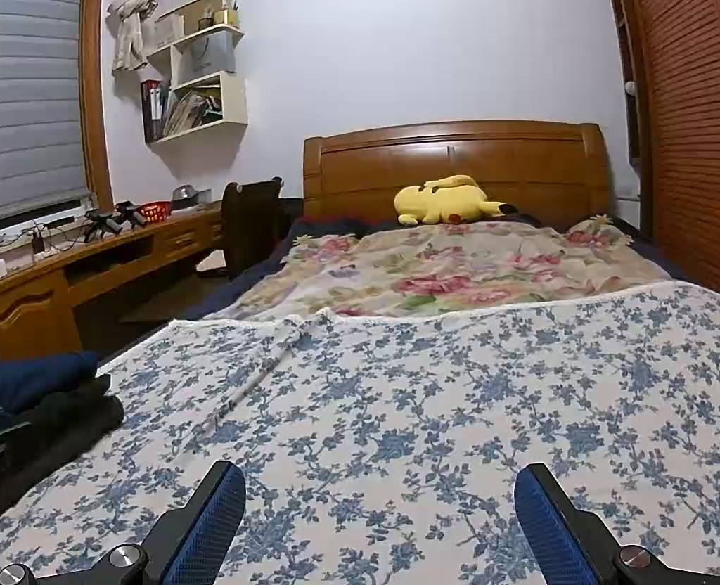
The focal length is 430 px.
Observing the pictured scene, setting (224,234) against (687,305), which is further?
(224,234)

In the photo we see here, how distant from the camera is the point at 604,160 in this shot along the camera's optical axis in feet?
5.538

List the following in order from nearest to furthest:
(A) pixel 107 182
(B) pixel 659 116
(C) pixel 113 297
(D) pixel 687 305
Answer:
(D) pixel 687 305 < (B) pixel 659 116 < (C) pixel 113 297 < (A) pixel 107 182

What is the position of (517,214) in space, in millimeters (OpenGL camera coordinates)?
(602, 315, -1624)

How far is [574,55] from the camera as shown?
1657 millimetres

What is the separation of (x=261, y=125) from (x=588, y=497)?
7.210ft

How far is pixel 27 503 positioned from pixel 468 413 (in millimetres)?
575

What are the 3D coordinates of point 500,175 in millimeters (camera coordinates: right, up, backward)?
(596, 518, -1792)

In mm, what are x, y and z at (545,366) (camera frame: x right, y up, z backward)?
(278, -106, -613)

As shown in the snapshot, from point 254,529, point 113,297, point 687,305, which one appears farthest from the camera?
point 113,297

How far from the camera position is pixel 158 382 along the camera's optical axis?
2.355ft

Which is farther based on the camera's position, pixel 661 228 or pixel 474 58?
pixel 474 58

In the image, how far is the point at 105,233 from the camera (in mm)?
1603

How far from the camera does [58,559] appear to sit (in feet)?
0.950

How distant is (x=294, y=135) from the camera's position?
210.1cm

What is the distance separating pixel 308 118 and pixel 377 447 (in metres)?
1.921

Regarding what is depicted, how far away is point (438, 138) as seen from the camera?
6.144 feet

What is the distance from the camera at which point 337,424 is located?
0.533 meters

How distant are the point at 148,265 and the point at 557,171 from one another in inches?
68.28

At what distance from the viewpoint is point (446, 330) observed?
0.790 metres

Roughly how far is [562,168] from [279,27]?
1.545 metres

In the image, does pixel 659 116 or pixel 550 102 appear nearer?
pixel 659 116

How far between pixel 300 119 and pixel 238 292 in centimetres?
118.1
